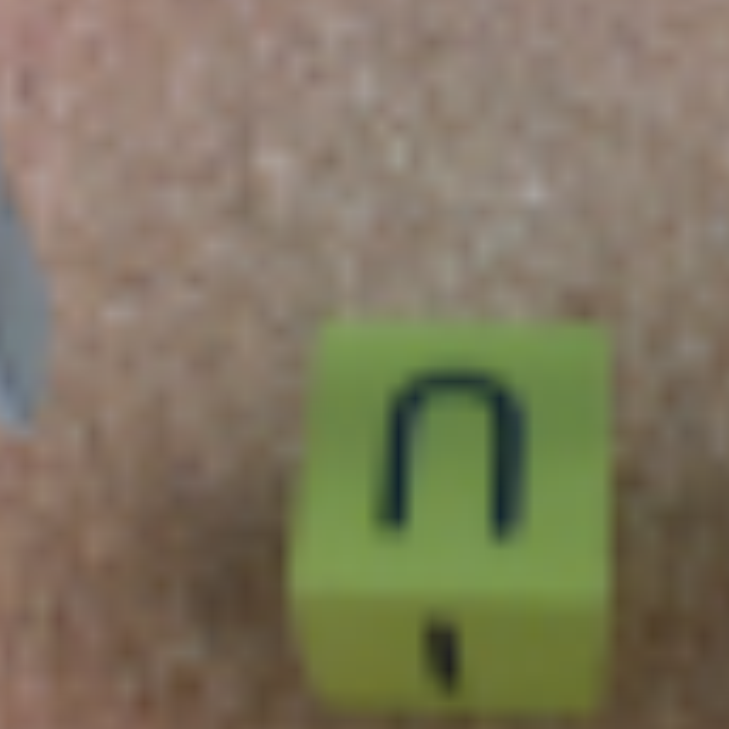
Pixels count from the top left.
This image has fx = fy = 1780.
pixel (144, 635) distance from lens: 23 cm.
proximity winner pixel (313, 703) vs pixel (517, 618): Pixel (517, 618).
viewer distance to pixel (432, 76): 27 cm.
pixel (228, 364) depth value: 25 cm.
